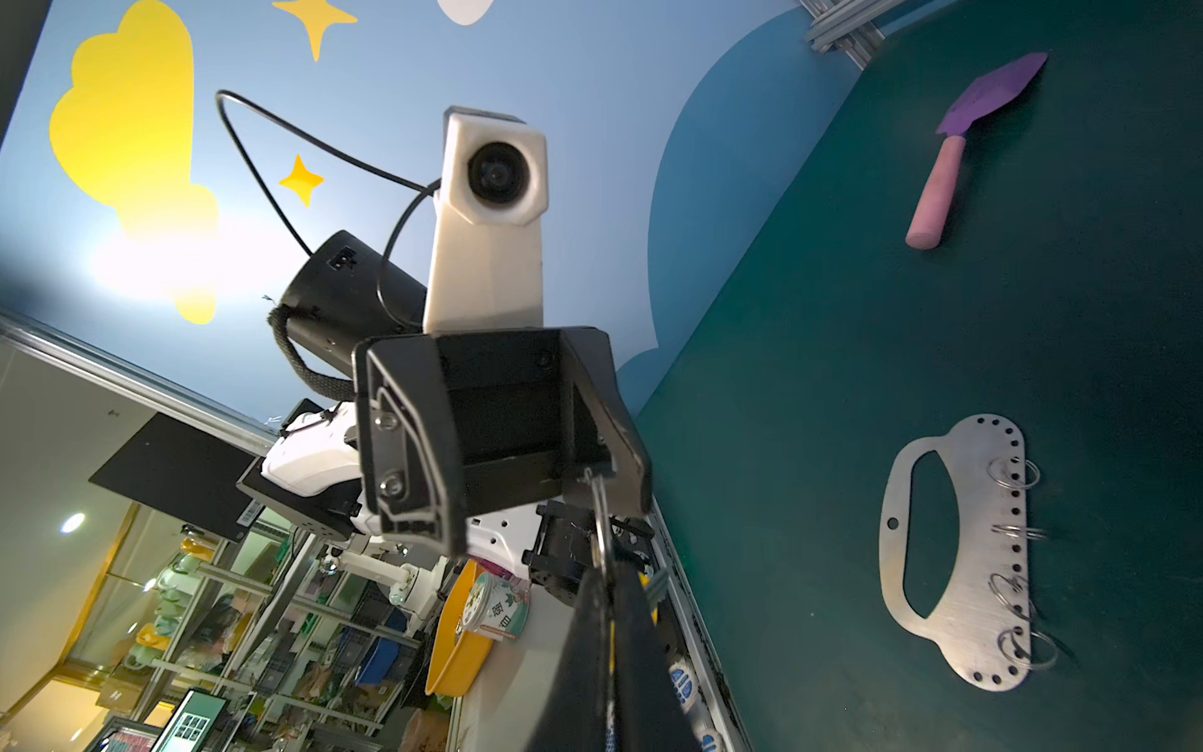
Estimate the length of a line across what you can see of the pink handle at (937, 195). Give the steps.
True size: about 10.7 cm
Edge pixels: (919, 249), (957, 136)
Size in pixels = sqrt((957 - 919)^2 + (249 - 136)^2) = 119 px
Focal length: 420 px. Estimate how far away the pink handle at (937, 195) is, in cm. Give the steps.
Depth = focal length * true size / size in pixels = 420 * 10.7 / 119 = 37.8 cm
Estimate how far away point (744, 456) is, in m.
0.469
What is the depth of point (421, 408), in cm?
12.7
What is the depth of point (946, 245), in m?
0.376
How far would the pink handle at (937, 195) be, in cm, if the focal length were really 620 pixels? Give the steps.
Depth = focal length * true size / size in pixels = 620 * 10.7 / 119 = 55.7 cm
